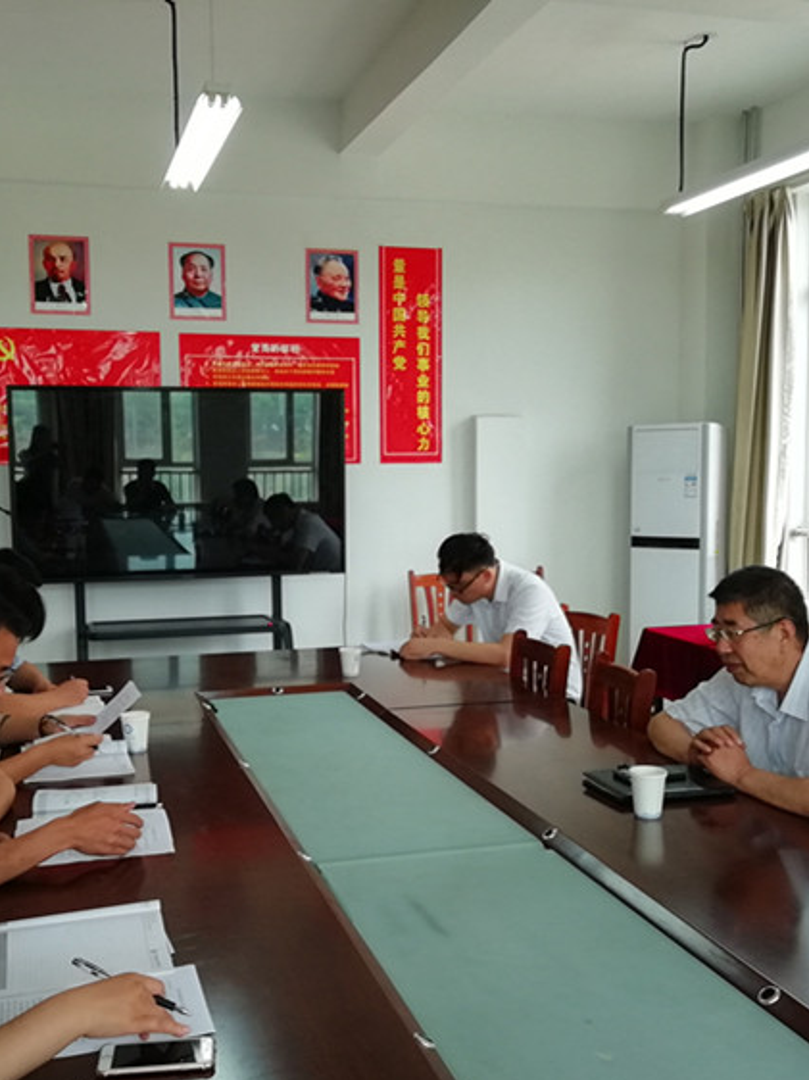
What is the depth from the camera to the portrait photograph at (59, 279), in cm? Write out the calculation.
Edges: (59, 236), (59, 313)
Physical size across the line of sight ≈ 38.7 cm
Apparent size = 313 - 236 = 77 px
Focal length ≈ 1120 px
Distance = focal length · physical size / apparent size = 1120 · 38.7 / 77 = 562.9 cm
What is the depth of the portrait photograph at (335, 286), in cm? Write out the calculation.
Edges: (330, 249), (330, 322)
Physical size across the line of sight ≈ 39.0 cm
Apparent size = 322 - 249 = 73 px
Distance = focal length · physical size / apparent size = 1120 · 39.0 / 73 = 598.4 cm
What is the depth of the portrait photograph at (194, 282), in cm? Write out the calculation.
Edges: (197, 244), (197, 320)
Physical size across the line of sight ≈ 38.9 cm
Apparent size = 320 - 244 = 76 px
Distance = focal length · physical size / apparent size = 1120 · 38.9 / 76 = 573.3 cm
